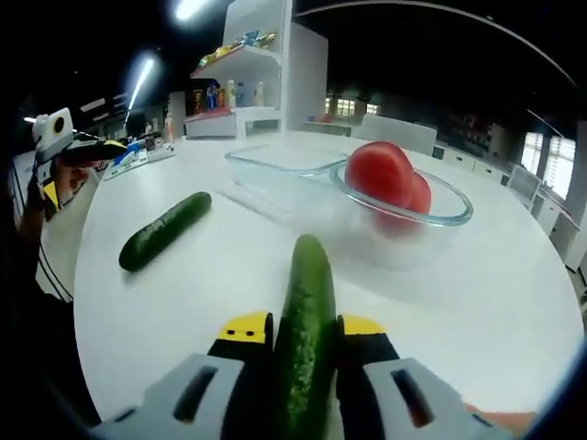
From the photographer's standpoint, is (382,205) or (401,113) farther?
(401,113)

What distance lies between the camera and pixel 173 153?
0.64 metres

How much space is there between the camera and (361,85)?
2.92 m

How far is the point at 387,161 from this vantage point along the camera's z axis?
0.14m

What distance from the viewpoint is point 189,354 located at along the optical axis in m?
0.09

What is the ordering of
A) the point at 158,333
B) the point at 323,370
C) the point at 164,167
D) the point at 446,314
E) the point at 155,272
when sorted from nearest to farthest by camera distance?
the point at 323,370 → the point at 158,333 → the point at 446,314 → the point at 155,272 → the point at 164,167

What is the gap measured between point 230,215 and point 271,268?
113 mm

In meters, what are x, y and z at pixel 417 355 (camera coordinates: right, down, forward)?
(0.079, 0.094, 0.092)

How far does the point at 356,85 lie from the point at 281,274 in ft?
13.03

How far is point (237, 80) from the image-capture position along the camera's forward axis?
3.489 feet

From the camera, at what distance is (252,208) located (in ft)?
0.86

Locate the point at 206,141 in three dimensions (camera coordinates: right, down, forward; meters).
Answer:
(-0.536, -0.434, 0.908)

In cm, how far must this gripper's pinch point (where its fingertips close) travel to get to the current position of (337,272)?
4.3

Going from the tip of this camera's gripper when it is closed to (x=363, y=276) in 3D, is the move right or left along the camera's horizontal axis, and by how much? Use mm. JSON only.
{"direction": "right", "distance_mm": 42}

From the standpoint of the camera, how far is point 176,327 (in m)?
0.10

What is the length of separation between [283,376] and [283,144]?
73.7 cm

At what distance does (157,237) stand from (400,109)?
3915mm

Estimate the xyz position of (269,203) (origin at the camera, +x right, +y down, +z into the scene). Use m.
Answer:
(-0.050, -0.025, 0.277)

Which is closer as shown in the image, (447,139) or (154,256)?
(154,256)

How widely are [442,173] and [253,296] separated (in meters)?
0.67

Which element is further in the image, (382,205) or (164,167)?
(164,167)

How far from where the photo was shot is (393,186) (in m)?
0.14

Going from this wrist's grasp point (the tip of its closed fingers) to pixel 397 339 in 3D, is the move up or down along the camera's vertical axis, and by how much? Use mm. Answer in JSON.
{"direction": "down", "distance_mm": 30}

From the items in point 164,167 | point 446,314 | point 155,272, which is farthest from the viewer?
point 164,167

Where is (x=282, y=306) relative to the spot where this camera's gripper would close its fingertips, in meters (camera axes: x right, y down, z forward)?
(-0.028, 0.010, 0.006)

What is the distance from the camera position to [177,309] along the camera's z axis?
118 millimetres

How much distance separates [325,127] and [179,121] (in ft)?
17.05
